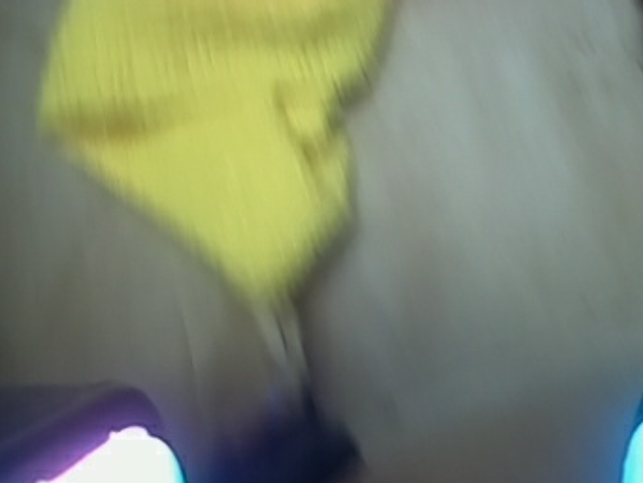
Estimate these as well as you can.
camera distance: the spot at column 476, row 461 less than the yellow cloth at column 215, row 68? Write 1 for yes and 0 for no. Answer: 0
